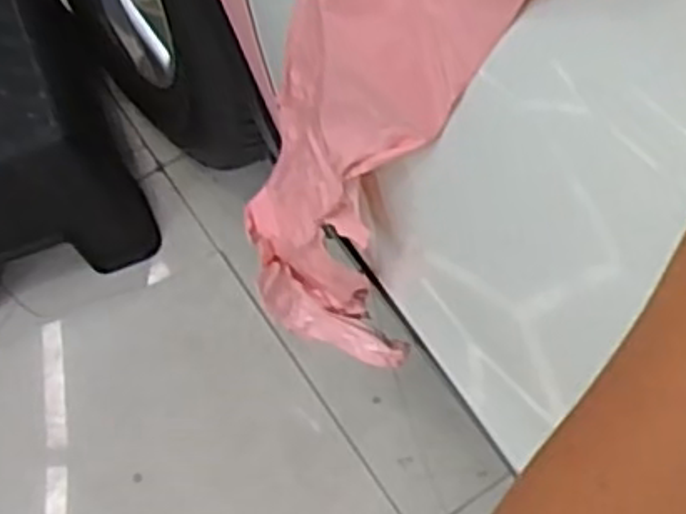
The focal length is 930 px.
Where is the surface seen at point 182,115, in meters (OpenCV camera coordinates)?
(-0.183, -0.161, 1.047)

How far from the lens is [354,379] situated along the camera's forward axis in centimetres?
110.6

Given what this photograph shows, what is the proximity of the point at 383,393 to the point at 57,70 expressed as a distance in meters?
0.538

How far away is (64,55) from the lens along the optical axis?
1075 millimetres

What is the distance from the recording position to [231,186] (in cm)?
120.8

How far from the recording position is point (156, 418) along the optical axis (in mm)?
1111

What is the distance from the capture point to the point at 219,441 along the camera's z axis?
1.119 m

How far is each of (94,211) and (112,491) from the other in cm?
33.0

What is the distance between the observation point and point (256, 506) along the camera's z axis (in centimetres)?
108.7

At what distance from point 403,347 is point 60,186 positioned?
0.469 meters

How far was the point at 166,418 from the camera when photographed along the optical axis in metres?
1.114

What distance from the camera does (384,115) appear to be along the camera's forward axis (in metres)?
0.478

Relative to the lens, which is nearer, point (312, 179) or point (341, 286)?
point (312, 179)

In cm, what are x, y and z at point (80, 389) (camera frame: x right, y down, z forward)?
(-31.8, 16.1, 110.5)

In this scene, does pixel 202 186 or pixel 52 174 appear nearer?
pixel 52 174

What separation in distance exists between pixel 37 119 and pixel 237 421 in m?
0.432

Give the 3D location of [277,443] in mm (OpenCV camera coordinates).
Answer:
(-81, 230, 1140)

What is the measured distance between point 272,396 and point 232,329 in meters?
0.098

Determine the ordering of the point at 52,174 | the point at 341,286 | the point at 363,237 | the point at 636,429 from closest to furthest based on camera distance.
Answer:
the point at 636,429
the point at 363,237
the point at 341,286
the point at 52,174

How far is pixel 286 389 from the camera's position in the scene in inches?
45.73

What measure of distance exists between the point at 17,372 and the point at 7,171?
0.274 meters

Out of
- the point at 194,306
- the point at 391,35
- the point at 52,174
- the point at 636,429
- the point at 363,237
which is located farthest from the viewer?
the point at 194,306

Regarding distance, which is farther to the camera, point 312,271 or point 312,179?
point 312,271
